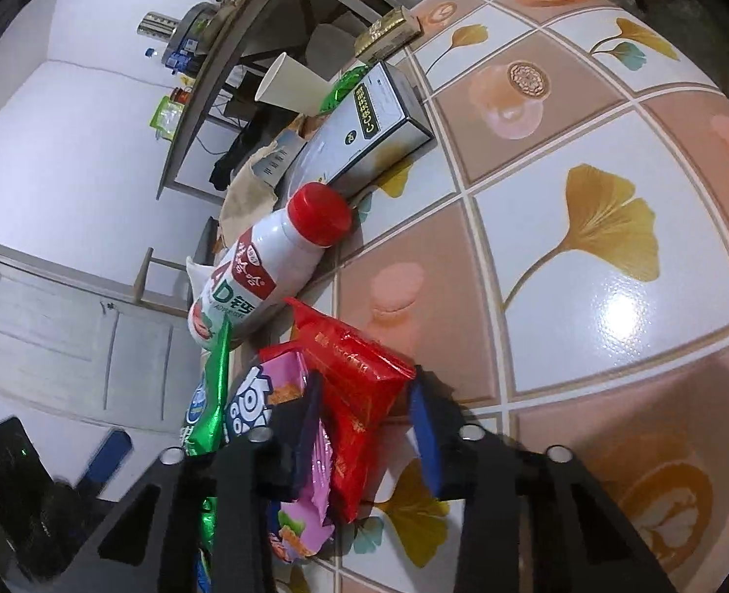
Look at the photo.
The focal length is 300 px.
3D distance between point (x=601, y=220) and the wrapper at pixel (x=362, y=387):
0.110 meters.
distance from camera to the wrapper at pixel (x=362, y=387):
0.111 meters.
less depth (point (x=544, y=525) vs point (x=568, y=389)):
Point (x=544, y=525).
real distance point (x=180, y=90) to point (x=351, y=458):
1.413 meters.
